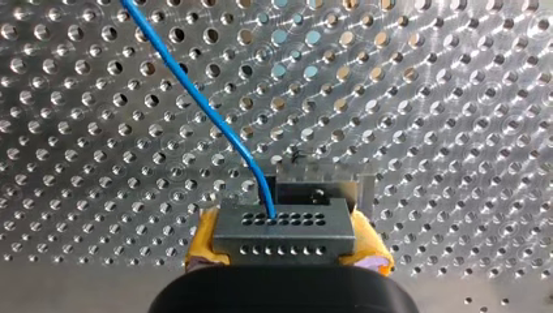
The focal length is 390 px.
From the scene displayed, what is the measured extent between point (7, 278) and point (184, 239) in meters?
0.156

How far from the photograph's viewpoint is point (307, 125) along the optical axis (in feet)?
0.845

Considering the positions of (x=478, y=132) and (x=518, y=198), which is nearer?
(x=478, y=132)

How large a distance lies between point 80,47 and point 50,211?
128mm

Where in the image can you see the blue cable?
(197, 98)

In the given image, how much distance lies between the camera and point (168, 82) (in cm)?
25.0

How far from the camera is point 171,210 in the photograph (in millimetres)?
290

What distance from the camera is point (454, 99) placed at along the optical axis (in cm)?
24.7

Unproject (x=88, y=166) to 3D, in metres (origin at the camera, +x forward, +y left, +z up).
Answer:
(0.276, 0.133, 0.001)

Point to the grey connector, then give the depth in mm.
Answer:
(284, 231), 113 mm

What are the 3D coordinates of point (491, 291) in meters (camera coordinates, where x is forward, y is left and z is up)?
(0.317, -0.171, -0.100)

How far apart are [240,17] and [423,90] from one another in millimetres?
120

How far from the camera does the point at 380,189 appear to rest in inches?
10.94

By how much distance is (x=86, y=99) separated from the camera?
0.254 m

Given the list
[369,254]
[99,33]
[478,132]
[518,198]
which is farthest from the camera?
[518,198]

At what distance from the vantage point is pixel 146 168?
0.907 feet

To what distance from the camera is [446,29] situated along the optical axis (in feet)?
0.751

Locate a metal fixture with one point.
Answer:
[320,180]

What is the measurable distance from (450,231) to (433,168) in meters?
0.057

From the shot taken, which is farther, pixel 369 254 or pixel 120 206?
pixel 120 206
